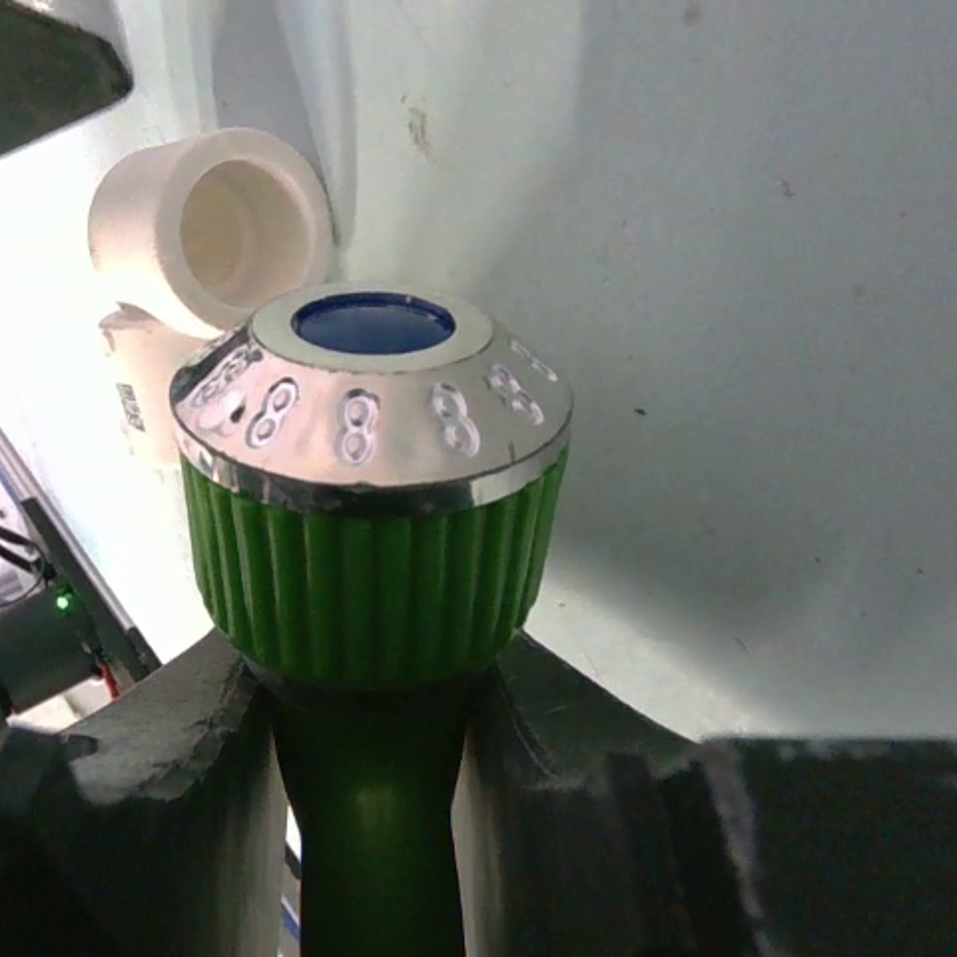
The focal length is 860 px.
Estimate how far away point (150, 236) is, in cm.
13.3
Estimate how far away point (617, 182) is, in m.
0.099
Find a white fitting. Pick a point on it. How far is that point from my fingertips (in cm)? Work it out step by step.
Where the fingertips would meet: pixel (367, 583), depth ≈ 14.9 cm
White fitting: pixel (208, 210), depth ≈ 14.4 cm
Forward = object depth - fingertip depth = 14.4 - 14.9 = -0.5 cm
Right of the fingertips ≈ -2.7 cm
Down from the fingertips ≈ -6.3 cm
Distance = √(forward² + right² + down²) = √((-0.5)² + (-2.7)² + (-6.3)²) = 6.9 cm
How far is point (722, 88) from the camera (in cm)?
8.4
